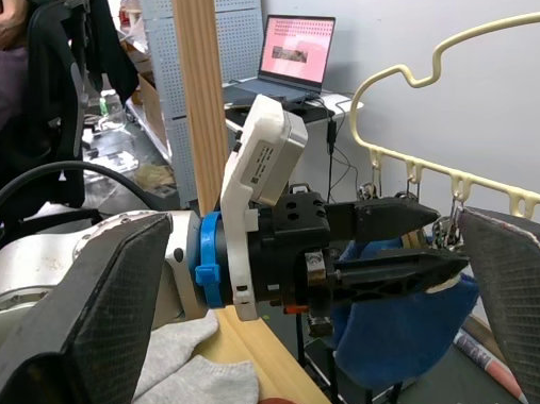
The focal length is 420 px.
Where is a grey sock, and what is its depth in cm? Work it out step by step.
Position in the image: (207, 398)
Edge pixels: (142, 396), (258, 396)
Apparent span = 258 − 142 = 116 px
True span ≈ 10.8 cm
Depth = focal length × true span ÷ apparent span = 420 × 10.8 ÷ 116 = 39.1 cm
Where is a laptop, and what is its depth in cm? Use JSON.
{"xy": [296, 45], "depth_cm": 148.4}
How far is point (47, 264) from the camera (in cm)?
21.1
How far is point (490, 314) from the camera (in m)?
0.092
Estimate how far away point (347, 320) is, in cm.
27.7
